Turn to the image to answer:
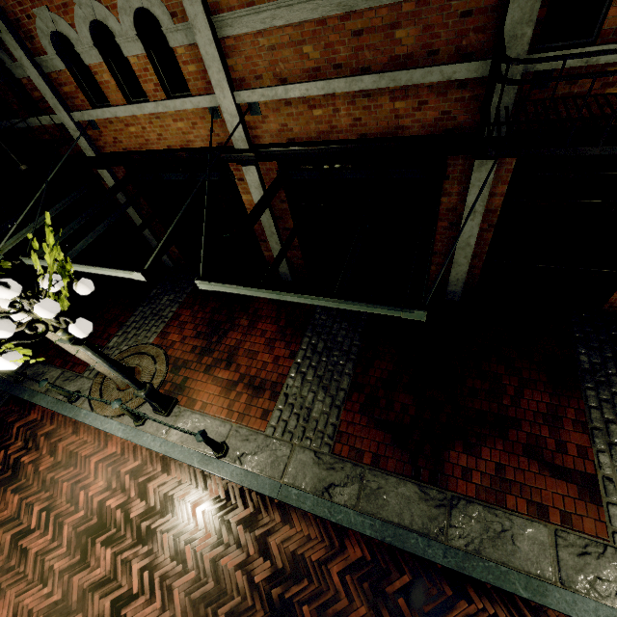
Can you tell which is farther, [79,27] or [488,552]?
[79,27]

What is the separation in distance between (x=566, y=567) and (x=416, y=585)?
185 centimetres

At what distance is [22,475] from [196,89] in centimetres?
809

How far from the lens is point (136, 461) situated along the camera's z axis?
5.93 metres

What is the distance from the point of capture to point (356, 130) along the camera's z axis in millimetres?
4871

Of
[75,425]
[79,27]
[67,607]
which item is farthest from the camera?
[75,425]

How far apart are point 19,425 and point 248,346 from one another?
546 centimetres

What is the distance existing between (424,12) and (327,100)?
1548 mm

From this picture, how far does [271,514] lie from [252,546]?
0.49m

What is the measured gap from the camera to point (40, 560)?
5.15 metres

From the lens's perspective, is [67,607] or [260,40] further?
[67,607]

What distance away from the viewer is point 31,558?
17.0 ft

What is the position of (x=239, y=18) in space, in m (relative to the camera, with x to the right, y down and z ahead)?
(-0.95, -3.98, 4.24)

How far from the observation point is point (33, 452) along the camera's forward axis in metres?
6.47

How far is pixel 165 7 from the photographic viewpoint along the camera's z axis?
174 inches

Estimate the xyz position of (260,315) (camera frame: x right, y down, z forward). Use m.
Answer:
(-1.17, 0.18, 7.54)

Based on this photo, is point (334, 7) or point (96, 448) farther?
point (96, 448)

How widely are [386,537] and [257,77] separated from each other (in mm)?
7053

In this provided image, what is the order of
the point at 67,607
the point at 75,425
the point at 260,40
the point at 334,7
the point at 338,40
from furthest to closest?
the point at 75,425 > the point at 67,607 > the point at 260,40 > the point at 338,40 > the point at 334,7

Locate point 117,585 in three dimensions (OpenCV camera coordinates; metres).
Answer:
(-2.93, 4.25, 4.73)

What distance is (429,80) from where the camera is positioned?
158 inches

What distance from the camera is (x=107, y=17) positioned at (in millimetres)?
4777

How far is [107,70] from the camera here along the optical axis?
17.9ft
